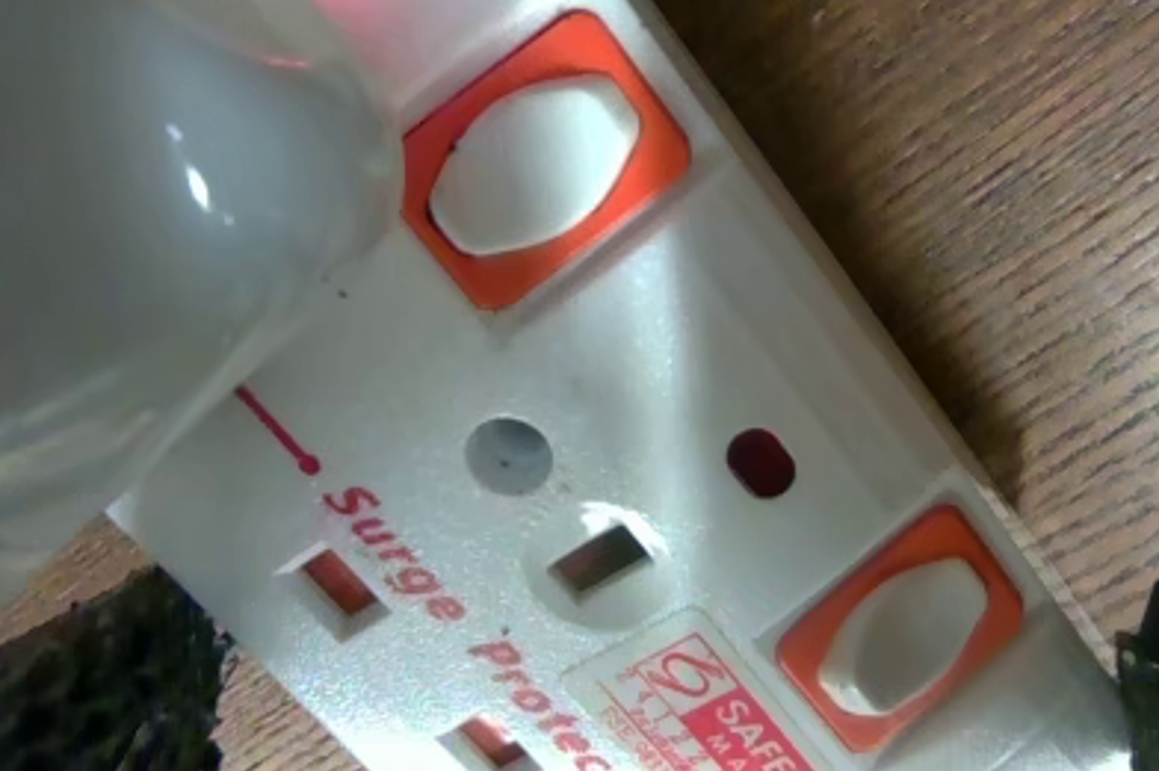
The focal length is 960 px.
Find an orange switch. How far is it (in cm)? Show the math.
Position in the image: (915, 621)
Edges: (813, 707), (991, 556)
Apparent span = √((991 - 813)² + (707 - 556)²) = 233 px
Real span ≈ 2.2 cm
Distance = focal length × real span / apparent span = 960 × 2.2 / 233 = 9.1 cm
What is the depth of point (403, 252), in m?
0.076
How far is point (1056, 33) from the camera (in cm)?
9.3
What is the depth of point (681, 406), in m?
0.080
